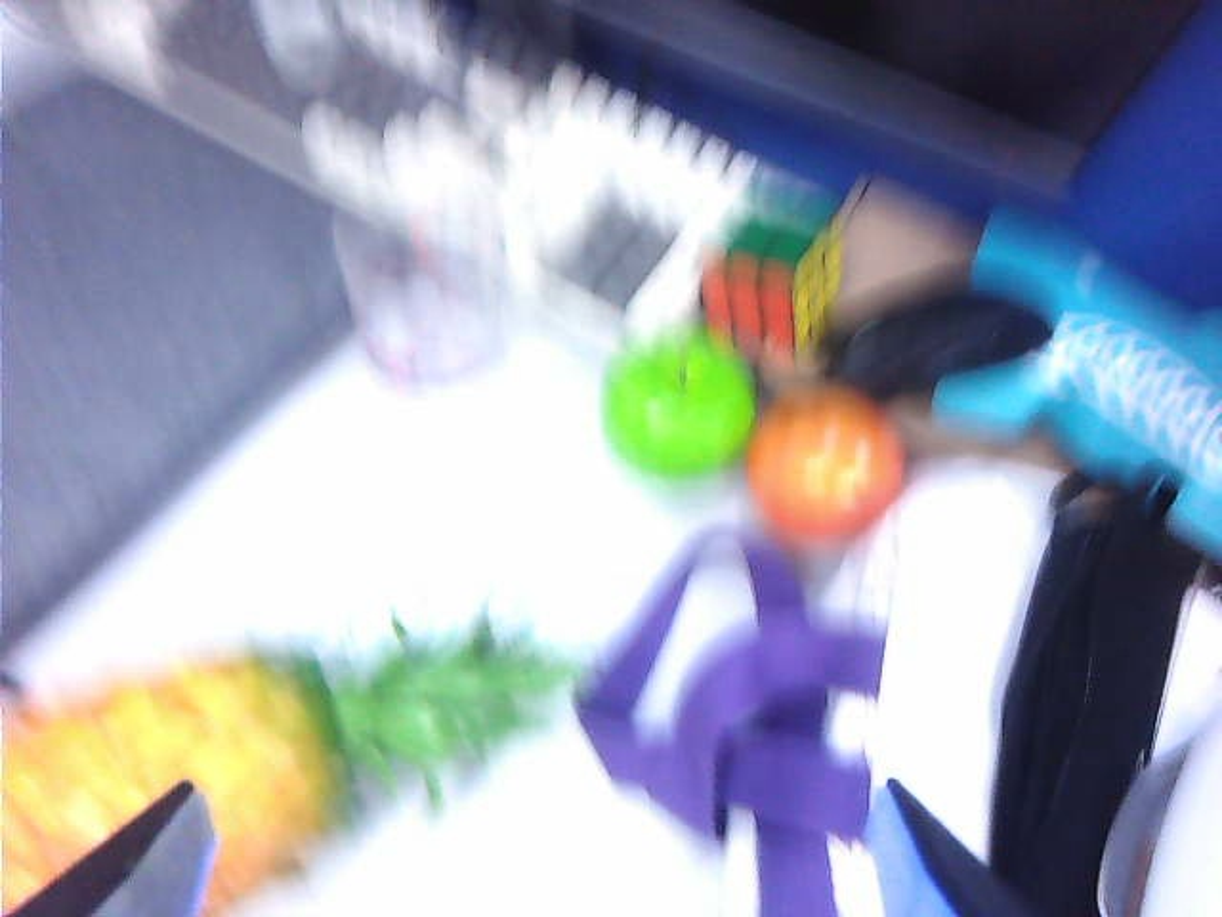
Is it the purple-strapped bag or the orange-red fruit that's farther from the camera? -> The orange-red fruit
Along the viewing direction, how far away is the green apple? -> Approx. 41.5 centimeters
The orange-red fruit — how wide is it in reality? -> Approx. 7.8 centimeters
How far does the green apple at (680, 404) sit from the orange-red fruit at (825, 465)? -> Approx. 7.4 centimeters
